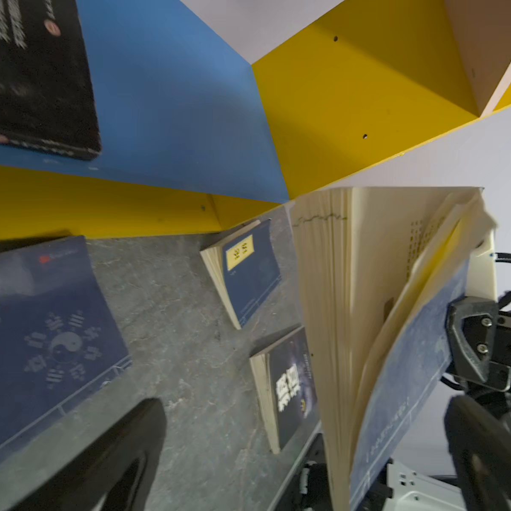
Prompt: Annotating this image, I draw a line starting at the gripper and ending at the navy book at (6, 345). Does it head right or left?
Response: left

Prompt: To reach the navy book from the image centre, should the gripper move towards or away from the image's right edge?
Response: away from

